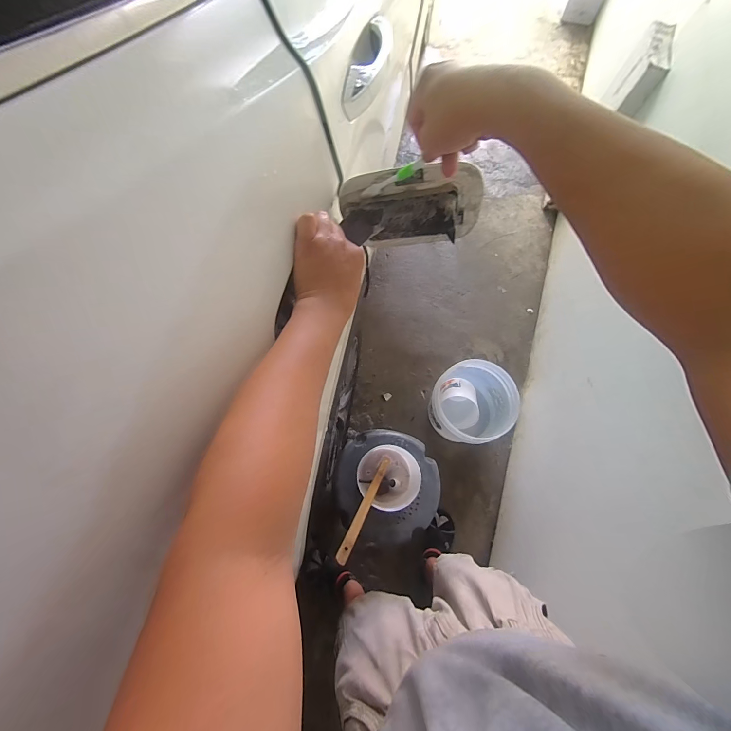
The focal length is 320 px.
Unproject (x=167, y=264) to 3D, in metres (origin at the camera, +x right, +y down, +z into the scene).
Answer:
(-0.171, -0.087, 0.273)

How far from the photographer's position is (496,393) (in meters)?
1.326

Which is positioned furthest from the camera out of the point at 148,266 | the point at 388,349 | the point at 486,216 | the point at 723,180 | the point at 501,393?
the point at 486,216

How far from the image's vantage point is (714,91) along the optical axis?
0.925 metres

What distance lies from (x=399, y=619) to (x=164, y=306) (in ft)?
2.448

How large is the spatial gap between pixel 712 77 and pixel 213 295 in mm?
1582

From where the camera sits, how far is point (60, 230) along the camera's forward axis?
0.217 m

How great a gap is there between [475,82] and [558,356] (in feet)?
4.044

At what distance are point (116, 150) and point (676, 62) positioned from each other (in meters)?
1.874

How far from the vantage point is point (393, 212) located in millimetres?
454

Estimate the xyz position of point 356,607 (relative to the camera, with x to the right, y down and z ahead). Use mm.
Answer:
(-22, 602, 788)

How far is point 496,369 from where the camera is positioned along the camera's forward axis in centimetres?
122.5

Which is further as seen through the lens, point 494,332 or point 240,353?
point 494,332

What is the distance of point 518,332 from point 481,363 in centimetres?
50.2

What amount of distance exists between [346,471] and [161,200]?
833 mm

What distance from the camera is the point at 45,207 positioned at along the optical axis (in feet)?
0.684

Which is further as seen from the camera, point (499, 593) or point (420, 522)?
point (420, 522)

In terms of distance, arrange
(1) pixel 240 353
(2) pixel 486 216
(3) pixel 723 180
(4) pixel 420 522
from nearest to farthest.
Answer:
(3) pixel 723 180 < (1) pixel 240 353 < (4) pixel 420 522 < (2) pixel 486 216

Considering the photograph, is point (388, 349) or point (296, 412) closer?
point (296, 412)

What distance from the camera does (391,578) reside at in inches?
48.73

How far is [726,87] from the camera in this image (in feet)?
2.872

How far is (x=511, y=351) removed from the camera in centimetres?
156.2

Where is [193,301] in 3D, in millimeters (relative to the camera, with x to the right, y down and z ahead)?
(-158, -59, 291)
